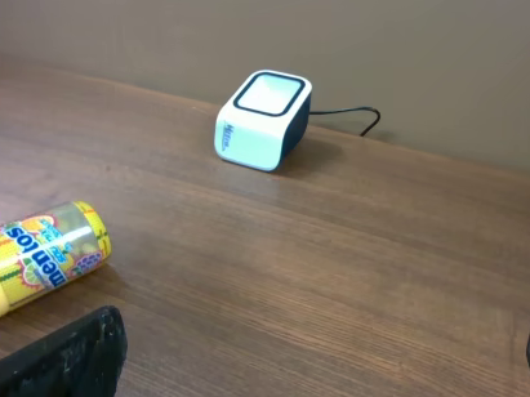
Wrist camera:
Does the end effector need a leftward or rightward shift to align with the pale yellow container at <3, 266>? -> Left.
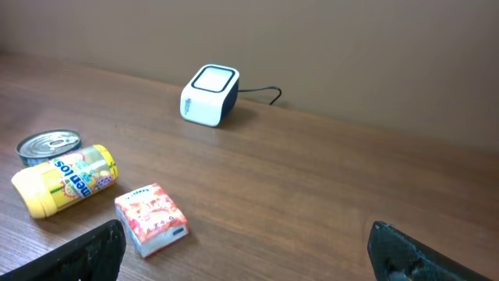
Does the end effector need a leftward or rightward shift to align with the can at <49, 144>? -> Left.
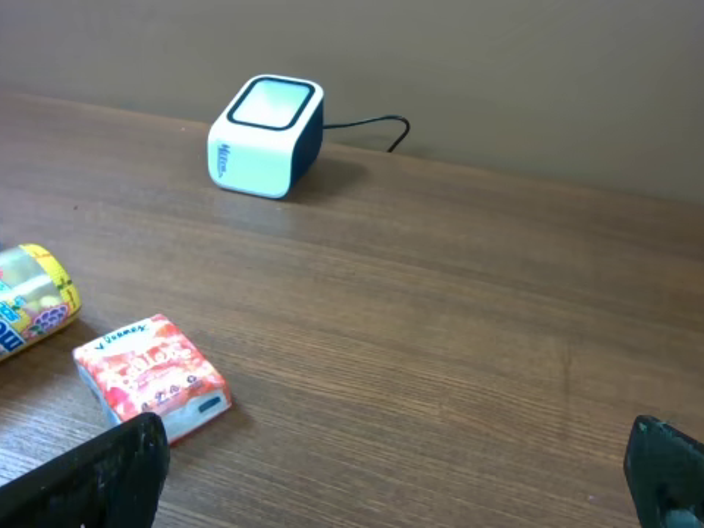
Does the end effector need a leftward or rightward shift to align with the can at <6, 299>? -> Left.
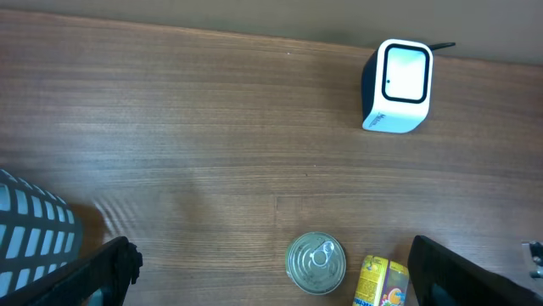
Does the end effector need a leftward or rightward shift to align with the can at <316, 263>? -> Right.
